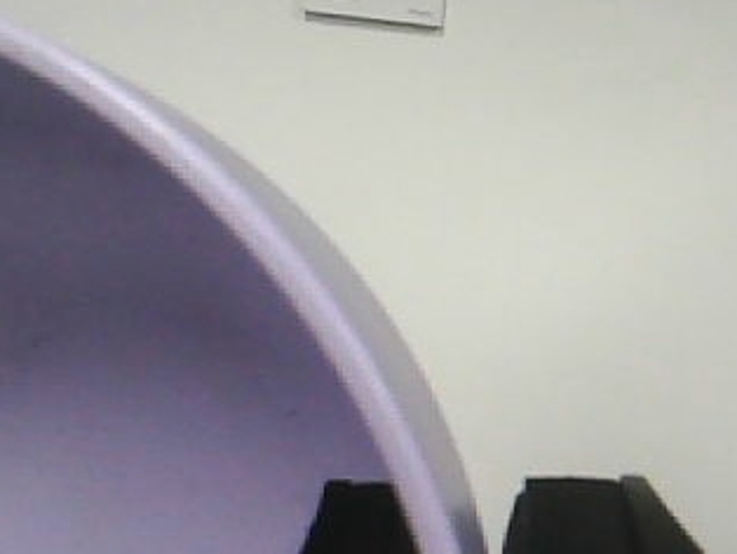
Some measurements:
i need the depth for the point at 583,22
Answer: 0.651 meters
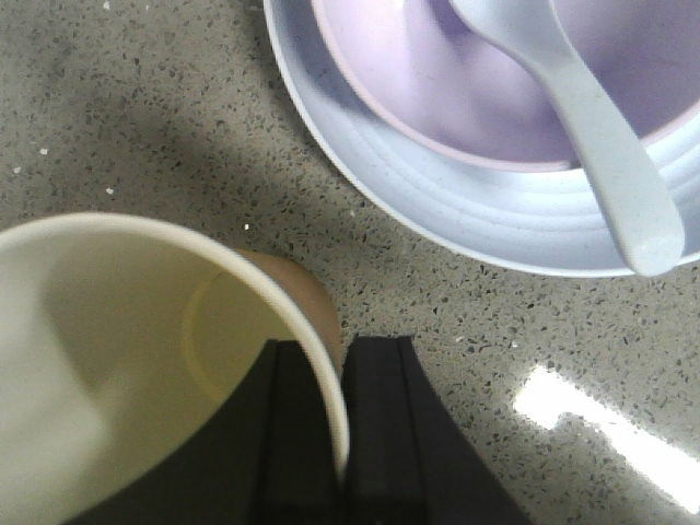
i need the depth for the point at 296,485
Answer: 0.071 meters
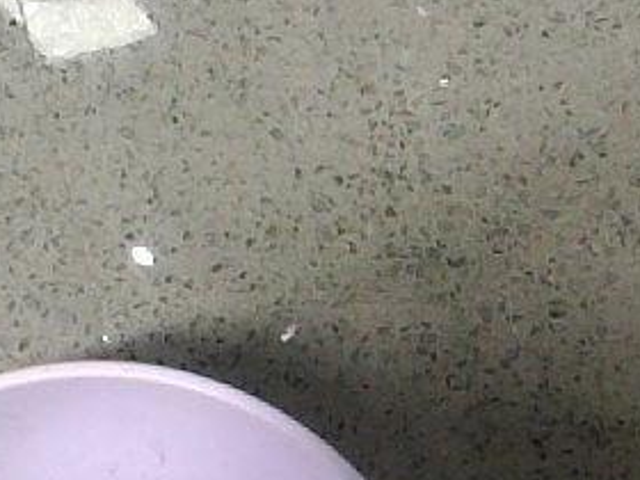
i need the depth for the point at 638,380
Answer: 0.261 meters
